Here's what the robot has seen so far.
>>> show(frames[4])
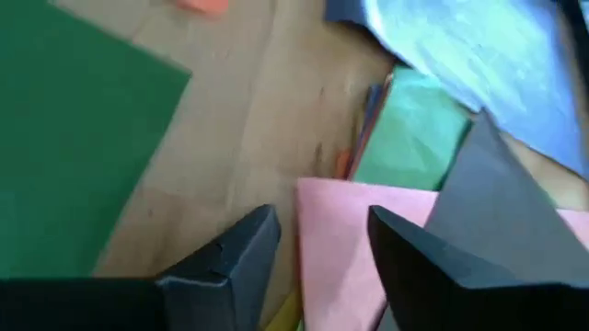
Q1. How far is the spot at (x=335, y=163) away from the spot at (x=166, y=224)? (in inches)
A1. around 2.5 inches

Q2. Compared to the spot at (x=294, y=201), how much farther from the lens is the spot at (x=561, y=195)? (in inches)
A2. around 4.4 inches

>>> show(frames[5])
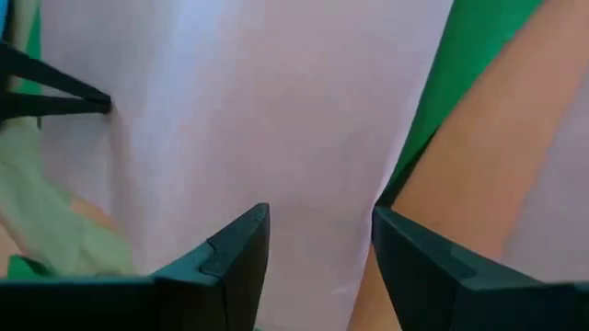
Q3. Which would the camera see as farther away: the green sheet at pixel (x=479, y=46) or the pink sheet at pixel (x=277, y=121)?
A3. the pink sheet

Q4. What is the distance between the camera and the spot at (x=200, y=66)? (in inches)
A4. around 5.7 inches

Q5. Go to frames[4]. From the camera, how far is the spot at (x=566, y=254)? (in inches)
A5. around 7.5 inches

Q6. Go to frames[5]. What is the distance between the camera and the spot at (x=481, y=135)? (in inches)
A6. around 3.9 inches

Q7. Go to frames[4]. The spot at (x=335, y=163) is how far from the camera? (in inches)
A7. around 4.6 inches

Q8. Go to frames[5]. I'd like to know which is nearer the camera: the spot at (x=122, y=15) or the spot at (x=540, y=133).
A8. the spot at (x=540, y=133)

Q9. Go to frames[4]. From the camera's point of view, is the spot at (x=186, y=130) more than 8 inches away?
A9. no

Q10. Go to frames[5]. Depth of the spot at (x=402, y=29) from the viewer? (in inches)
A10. around 4.1 inches

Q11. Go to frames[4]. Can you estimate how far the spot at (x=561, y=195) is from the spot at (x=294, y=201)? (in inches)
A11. around 8.8 inches

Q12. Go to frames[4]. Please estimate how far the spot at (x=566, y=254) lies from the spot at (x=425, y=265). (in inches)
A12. around 7.5 inches

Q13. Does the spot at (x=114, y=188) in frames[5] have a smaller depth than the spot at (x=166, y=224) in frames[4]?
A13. no

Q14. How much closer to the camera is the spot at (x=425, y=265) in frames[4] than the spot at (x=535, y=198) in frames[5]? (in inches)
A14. 1.0 inches

